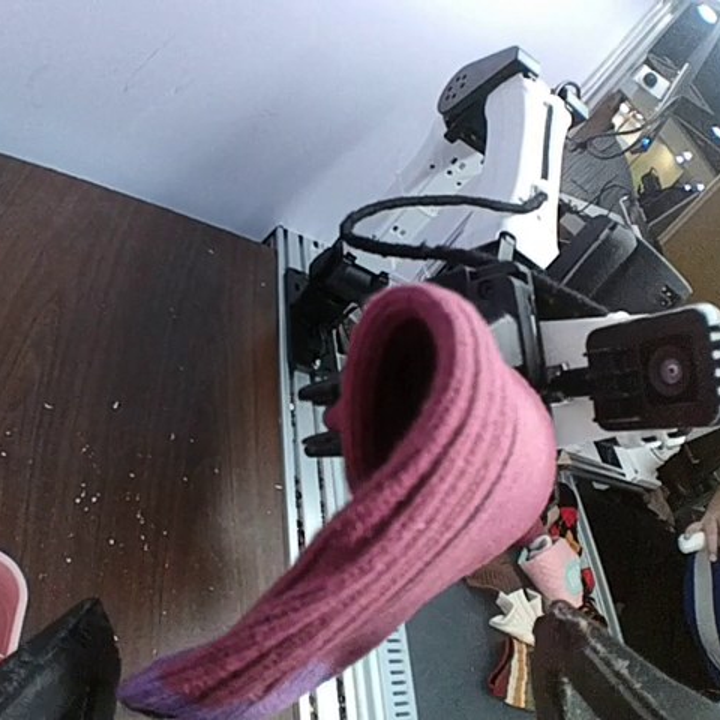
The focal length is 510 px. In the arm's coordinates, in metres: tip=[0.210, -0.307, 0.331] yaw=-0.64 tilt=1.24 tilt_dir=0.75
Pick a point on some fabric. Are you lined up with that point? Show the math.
Fabric: pixel (446, 431)
Spot straight below the gripper: (326, 637)
Offset right in the image: about -0.010 m (measured parallel to the ground, though from here the point appears right of the landing spot)
Offset up in the image: about 0.012 m
Image right, in the arm's axes = (cos(yaw), sin(yaw)) = (cos(-0.64), sin(-0.64)) = (0.802, -0.597)
Image up, in the arm's axes = (-sin(yaw), cos(yaw)) = (0.597, 0.802)
Move = offset right * image right + offset up * image up = -0.010 * (0.802, -0.597) + 0.012 * (0.597, 0.802) = (-0.001, 0.016) m
Goal = tip + move = (0.210, -0.307) + (-0.001, 0.016) = (0.209, -0.291) m
Distance to move = sqrt((-0.001)^2 + 0.016^2) = 0.016 m
Lined up (within 0.02 m)? 0.016 < 0.02, so yes
